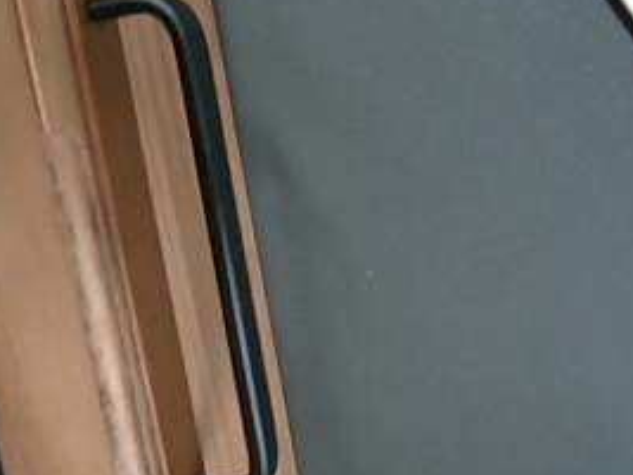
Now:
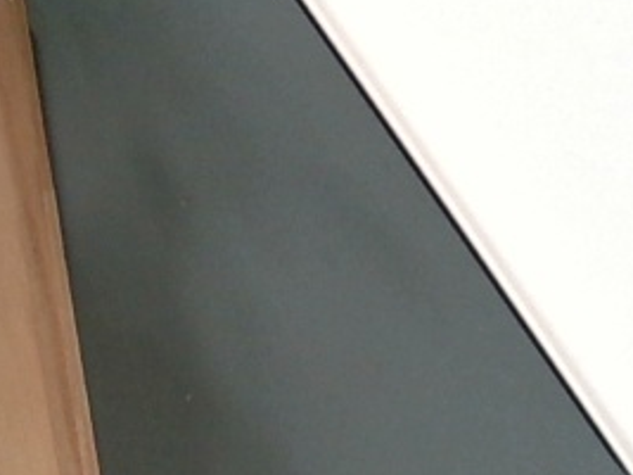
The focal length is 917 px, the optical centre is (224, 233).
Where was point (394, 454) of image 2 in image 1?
[592, 326]
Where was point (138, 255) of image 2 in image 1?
[315, 126]
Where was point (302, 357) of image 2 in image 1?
[494, 228]
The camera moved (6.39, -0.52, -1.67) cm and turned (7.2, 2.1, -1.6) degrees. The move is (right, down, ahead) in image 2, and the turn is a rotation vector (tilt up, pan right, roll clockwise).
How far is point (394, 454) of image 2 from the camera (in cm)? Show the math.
In image 1: (592, 326)
Lens distortion: small
With the camera's turn undone = (592, 326) rotated by (-7.2, -2.1, 1.6) degrees = (557, 452)
Shift in x = 557 - 394 = 163 px
Pixels from centre = 557 - 224 = 333 px
Depth = (focal length · move right - pixels from centre · move ahead) / shift = (917 · 6.39 - 333 · (-1.67)) / 163 = (5859.63 - (-556.11)) / 163 = 6415.74 / 163 = 39.4 cm
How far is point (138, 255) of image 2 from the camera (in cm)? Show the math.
In image 1: (315, 126)
Lens distortion: small
With the camera's turn undone = (315, 126) rotated by (-7.2, -2.1, 1.6) degrees = (282, 244)
Shift in x = 282 - 138 = 144 px
Pixels from centre = 282 - 224 = 58 px
Depth = (focal length · move right - pixels from centre · move ahead) / shift = (917 · 6.39 - 58 · (-1.67)) / 144 = (5859.63 - (-96.86)) / 144 = 5956.49 / 144 = 41.4 cm
